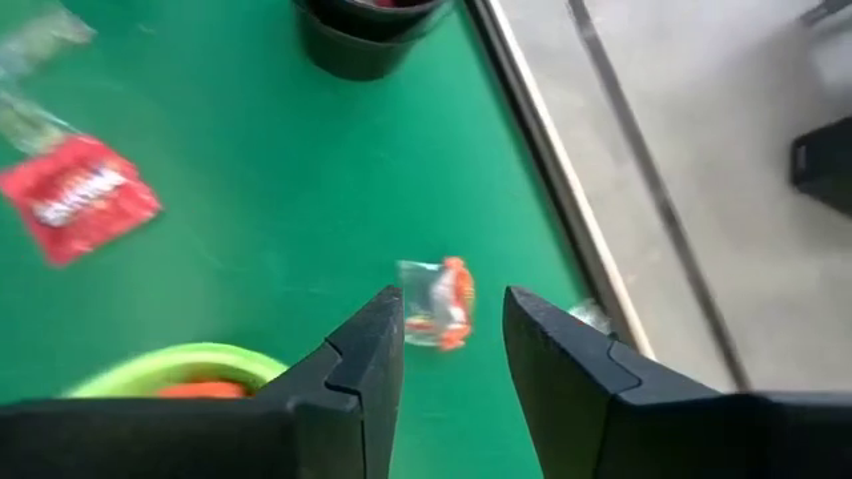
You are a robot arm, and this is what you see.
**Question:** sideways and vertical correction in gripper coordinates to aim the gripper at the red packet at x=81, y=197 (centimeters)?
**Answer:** left: 25.8 cm and down: 2.6 cm

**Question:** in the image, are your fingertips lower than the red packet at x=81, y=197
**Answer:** yes

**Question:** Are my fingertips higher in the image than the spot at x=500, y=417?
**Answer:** yes

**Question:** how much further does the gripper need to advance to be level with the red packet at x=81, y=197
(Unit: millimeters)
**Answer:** roughly 204 mm

